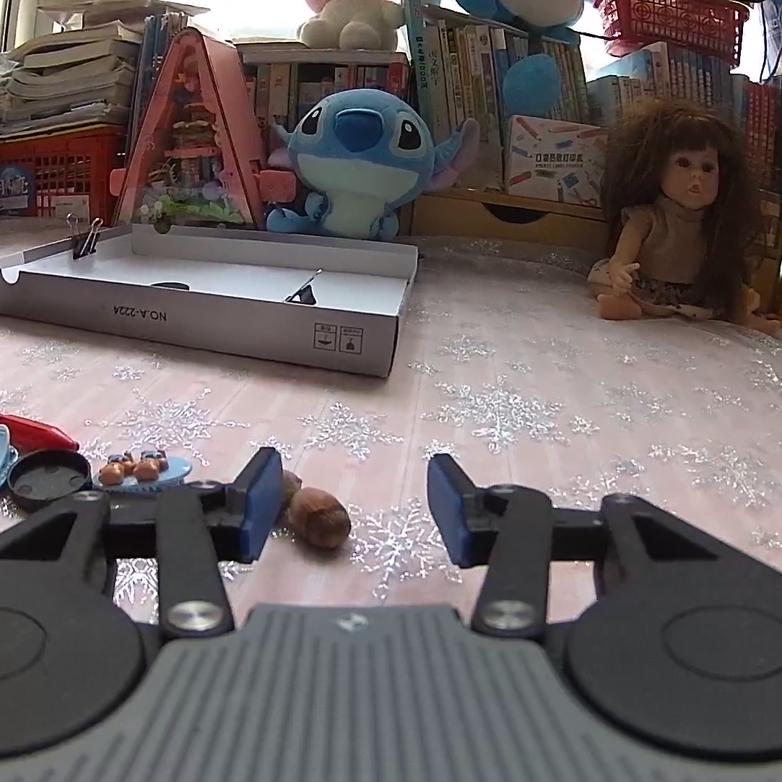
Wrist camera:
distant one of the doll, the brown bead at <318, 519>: doll
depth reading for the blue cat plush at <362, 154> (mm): 485
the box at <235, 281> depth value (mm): 454
